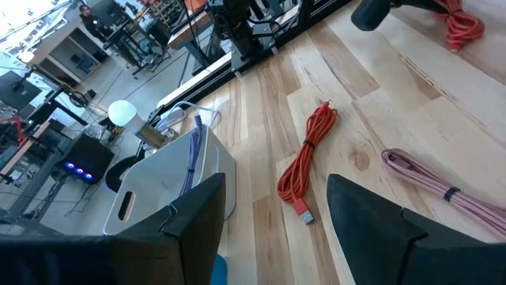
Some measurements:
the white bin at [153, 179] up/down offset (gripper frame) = 16.8 cm down
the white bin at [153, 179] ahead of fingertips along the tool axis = 32.9 cm
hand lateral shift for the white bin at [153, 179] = 20.0 cm to the left
